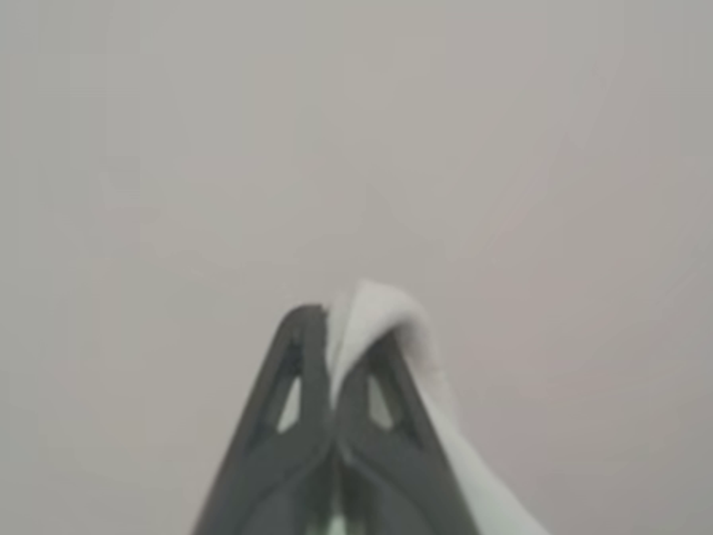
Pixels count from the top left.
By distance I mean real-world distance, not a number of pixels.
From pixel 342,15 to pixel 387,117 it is 1.9 inches.
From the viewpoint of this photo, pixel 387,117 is 13.7 inches away.
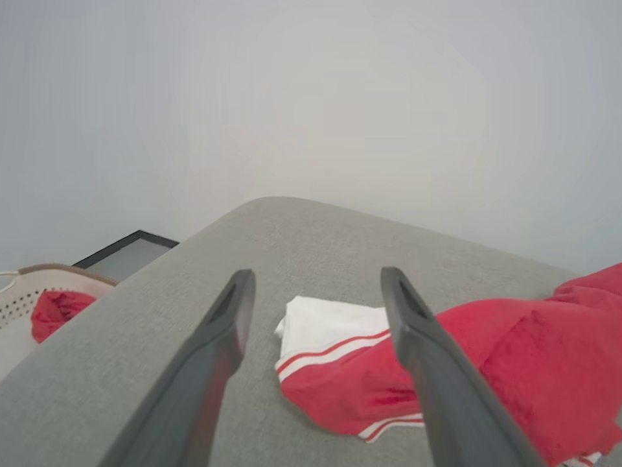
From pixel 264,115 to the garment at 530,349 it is 25.4 inches.
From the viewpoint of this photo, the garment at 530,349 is 8.1 inches away.
